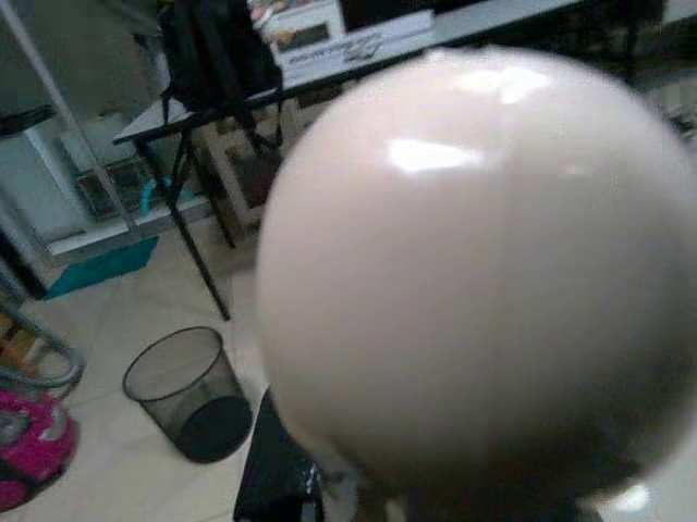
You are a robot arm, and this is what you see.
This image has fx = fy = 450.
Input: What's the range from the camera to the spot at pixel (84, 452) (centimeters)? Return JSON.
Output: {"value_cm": 109.3}
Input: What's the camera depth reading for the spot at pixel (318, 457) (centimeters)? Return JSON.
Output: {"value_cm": 7.6}
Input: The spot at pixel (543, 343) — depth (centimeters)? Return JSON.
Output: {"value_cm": 5.4}
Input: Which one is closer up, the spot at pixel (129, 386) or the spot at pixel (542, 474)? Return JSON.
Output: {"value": "spot at pixel (542, 474)"}
